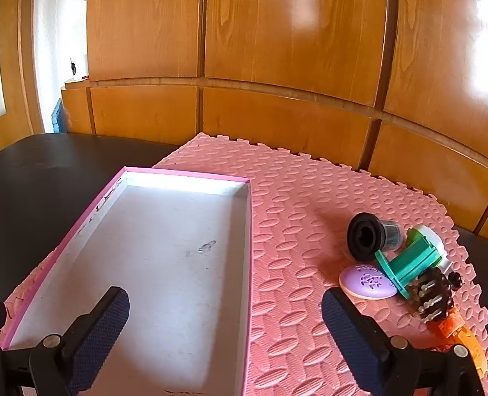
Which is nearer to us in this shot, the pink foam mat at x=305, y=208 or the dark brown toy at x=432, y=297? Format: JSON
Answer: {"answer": "dark brown toy"}
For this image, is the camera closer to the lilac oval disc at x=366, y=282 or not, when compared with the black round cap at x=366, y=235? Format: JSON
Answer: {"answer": true}
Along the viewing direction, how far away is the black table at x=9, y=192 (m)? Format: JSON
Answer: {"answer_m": 0.370}
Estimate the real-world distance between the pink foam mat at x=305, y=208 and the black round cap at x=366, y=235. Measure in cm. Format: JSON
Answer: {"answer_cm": 10.5}
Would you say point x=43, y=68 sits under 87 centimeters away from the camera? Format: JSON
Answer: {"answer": false}
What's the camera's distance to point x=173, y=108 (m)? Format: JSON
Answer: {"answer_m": 0.567}
